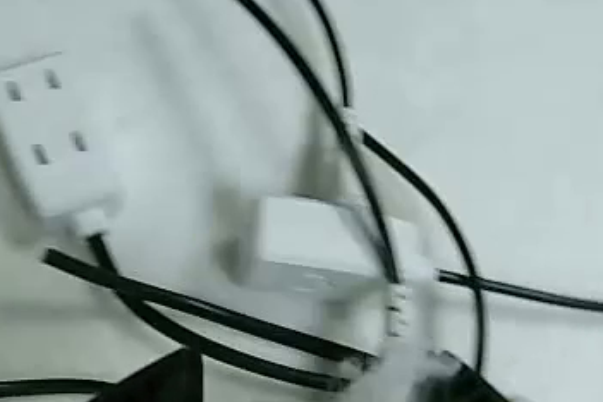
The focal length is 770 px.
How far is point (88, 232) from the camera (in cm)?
23.0
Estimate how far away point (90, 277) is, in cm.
21.3
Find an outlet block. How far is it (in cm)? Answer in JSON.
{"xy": [43, 140], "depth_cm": 22.1}
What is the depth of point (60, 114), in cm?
22.5
